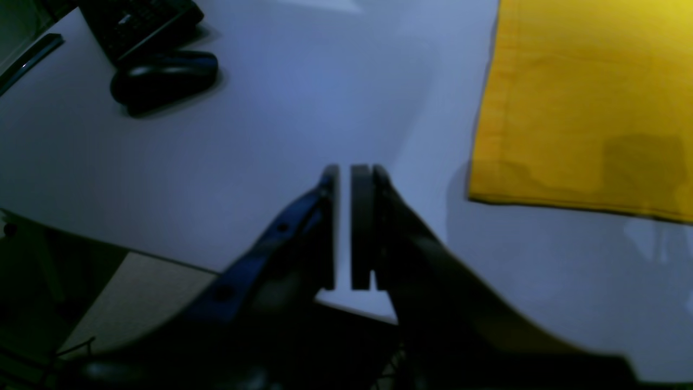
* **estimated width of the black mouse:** 0.052 metres.
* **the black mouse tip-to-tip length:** 0.113 metres.
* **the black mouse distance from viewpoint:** 0.307 metres.
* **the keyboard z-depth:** 0.391 metres.
